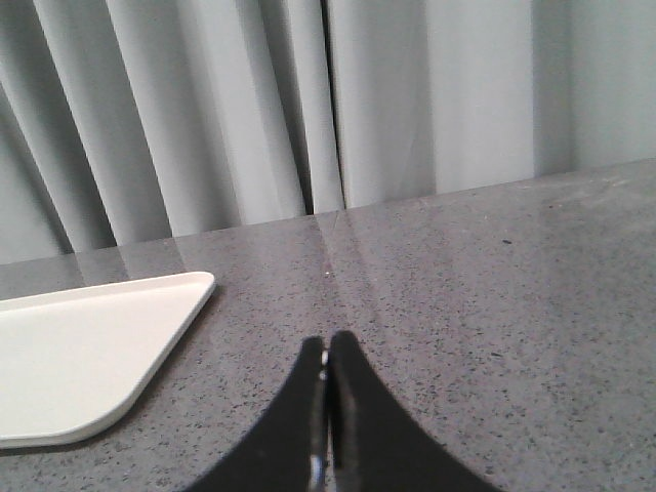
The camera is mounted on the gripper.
> what is the distance from camera to the surface at (535, 323) minus the distance to the surface at (562, 419)
a. 2.2 in
b. 3.2 in
b
> If I'm looking through this camera, how far away is the surface at (436, 390)?
a. 33.9 in
b. 10.9 in
c. 19.2 in
b
> Which is closest to the camera between the surface at (79, 372) and the surface at (359, 278)?
a. the surface at (359, 278)
b. the surface at (79, 372)
b
> how far away is the surface at (457, 191) from the camera in this shot
a. 57.2 in
b. 25.0 in
c. 37.9 in
b
> Depth of the surface at (228, 192) from the viewer?
a. 9.8 in
b. 27.6 in
c. 16.4 in
d. 5.8 in
b
> How far off is the surface at (79, 372) from the surface at (535, 323)?
a. 12.6 in
b. 18.3 in
c. 39.0 in
d. 26.7 in
a
